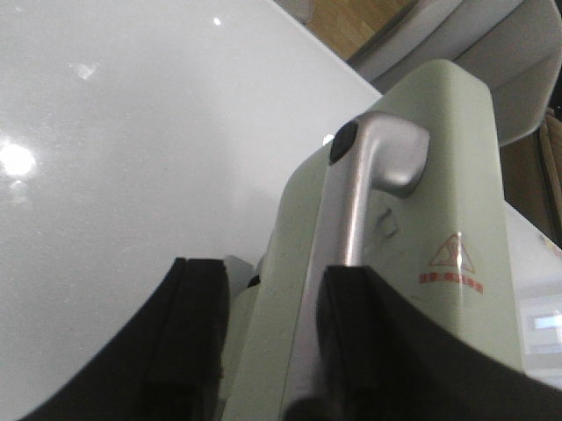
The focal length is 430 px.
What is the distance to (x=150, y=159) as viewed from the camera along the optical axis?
14.27 inches

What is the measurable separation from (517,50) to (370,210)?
106.5cm

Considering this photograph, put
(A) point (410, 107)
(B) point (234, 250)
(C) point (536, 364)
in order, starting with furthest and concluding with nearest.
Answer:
(C) point (536, 364) > (B) point (234, 250) > (A) point (410, 107)

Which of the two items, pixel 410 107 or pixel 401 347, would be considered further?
pixel 410 107

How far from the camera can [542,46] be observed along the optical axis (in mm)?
1045

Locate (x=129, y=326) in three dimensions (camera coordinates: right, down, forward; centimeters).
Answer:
(-2.9, 2.6, 8.3)

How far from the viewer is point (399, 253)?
17.6 centimetres

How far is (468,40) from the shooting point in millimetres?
1065

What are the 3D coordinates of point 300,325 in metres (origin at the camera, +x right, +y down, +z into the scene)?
(0.007, 0.047, 0.149)

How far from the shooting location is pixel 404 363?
77mm

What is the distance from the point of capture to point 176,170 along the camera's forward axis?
14.76 inches

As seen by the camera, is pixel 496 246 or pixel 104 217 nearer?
pixel 496 246

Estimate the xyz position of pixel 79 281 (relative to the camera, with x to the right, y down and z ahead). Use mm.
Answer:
(-137, 62, 295)

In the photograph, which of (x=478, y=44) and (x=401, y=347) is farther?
(x=478, y=44)

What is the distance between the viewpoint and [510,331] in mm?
153

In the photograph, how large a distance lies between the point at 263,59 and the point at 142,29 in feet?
0.486

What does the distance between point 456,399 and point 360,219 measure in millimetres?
98

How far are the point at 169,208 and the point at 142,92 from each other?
0.354 feet

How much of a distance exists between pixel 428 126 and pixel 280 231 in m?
0.091

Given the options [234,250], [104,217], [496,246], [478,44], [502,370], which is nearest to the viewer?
[502,370]

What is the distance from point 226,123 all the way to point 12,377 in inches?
10.72

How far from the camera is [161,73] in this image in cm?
40.1

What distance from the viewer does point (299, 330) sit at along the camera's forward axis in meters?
0.149
